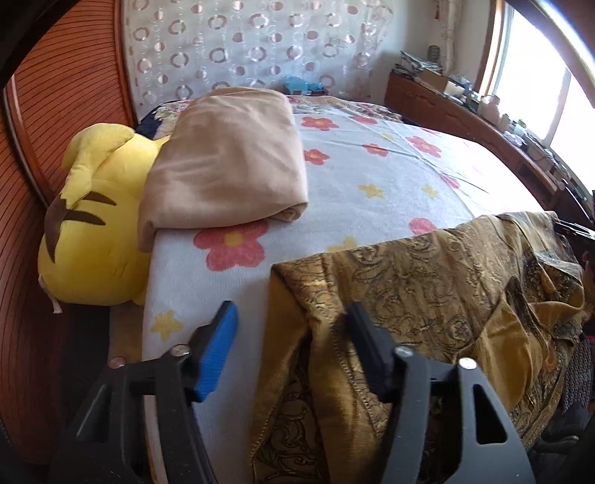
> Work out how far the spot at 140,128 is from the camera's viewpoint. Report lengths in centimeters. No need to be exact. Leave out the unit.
72
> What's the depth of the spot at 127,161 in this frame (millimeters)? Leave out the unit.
321
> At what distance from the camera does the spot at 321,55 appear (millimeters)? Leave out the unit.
1374
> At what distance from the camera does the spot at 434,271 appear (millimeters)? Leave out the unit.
125
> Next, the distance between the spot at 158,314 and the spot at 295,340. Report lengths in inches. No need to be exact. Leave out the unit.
3
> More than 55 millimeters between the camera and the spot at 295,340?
yes
